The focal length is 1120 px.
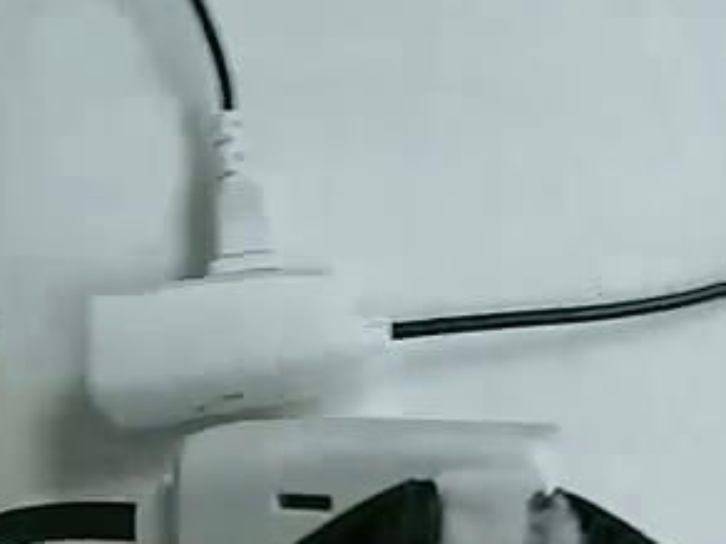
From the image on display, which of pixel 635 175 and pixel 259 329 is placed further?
pixel 635 175

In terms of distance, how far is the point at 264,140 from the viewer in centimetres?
26.2

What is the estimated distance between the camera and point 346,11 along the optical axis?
10.68 inches

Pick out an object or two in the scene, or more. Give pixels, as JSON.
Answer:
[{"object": "socket", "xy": [289, 498]}]

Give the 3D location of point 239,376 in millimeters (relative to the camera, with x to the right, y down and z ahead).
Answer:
(-23, 20, 217)

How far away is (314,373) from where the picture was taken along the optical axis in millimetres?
224

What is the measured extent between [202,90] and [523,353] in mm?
95

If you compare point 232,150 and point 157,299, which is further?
point 232,150

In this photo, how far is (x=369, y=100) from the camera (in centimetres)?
26.3

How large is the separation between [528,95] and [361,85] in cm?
3.8

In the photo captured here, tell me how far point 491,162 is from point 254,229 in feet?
0.18

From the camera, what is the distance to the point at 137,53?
0.27 meters

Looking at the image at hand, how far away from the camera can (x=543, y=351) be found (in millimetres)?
238

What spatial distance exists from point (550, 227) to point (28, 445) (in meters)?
0.12

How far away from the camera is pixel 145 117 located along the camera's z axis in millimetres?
267

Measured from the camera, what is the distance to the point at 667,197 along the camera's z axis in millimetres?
247

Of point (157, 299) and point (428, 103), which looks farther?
point (428, 103)

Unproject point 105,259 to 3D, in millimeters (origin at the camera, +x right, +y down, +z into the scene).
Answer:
(-55, -2, 256)
